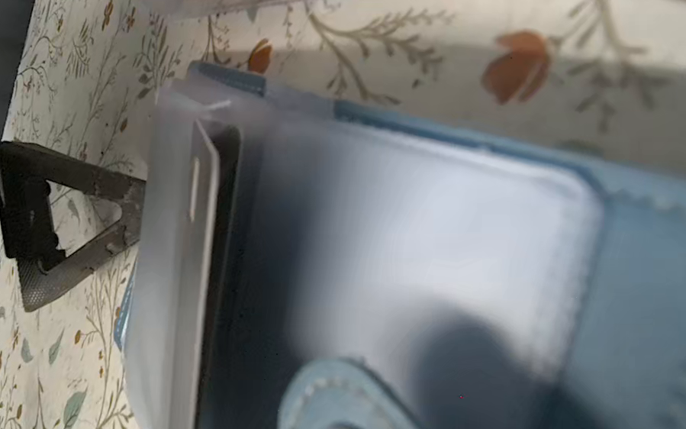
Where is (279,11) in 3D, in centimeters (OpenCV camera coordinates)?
(-1.9, -5.6, 14.9)

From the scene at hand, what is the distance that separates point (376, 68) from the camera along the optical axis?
120mm

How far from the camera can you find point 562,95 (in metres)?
0.09

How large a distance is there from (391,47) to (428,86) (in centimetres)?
1.5

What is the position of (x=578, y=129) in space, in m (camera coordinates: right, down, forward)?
(0.033, -0.012, 0.089)

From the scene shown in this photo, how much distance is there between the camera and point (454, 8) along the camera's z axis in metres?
0.11

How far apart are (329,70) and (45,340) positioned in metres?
0.23

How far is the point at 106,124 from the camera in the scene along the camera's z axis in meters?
0.24

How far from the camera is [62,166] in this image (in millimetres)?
174

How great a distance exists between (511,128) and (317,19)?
6.3 cm

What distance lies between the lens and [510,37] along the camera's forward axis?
0.10 m

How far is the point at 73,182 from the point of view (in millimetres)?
173

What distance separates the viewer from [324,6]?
13.6cm

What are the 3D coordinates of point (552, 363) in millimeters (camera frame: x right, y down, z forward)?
(25, 18, 79)

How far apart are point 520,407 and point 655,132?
0.126 ft

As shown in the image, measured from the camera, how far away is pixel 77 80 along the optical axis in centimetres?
29.5

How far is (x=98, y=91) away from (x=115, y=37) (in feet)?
0.10
